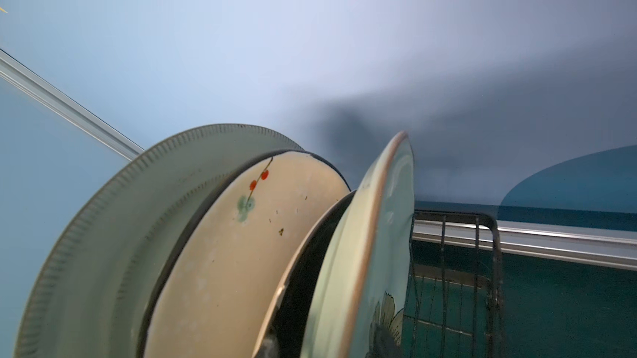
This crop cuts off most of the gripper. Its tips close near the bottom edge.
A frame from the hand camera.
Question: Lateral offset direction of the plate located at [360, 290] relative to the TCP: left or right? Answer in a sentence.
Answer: In this image, the plate located at [360, 290] sits on the gripper's right.

